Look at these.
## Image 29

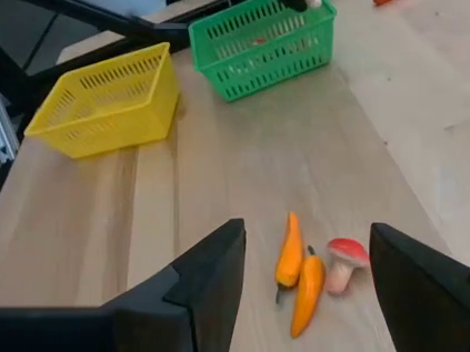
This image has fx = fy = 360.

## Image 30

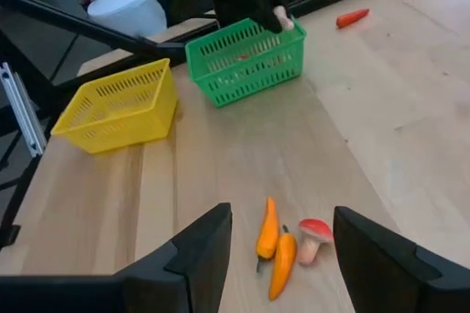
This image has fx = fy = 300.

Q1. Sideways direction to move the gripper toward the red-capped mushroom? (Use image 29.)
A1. right

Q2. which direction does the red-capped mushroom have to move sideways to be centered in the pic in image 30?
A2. left

